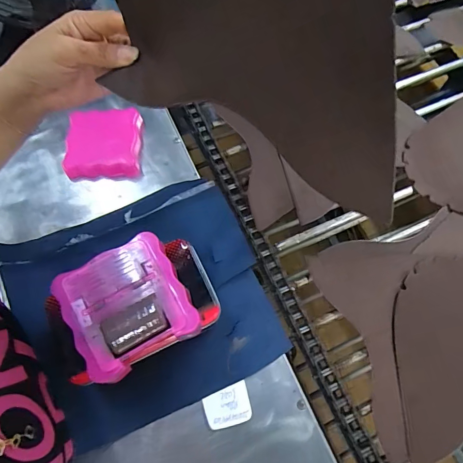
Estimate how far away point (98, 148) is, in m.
0.536
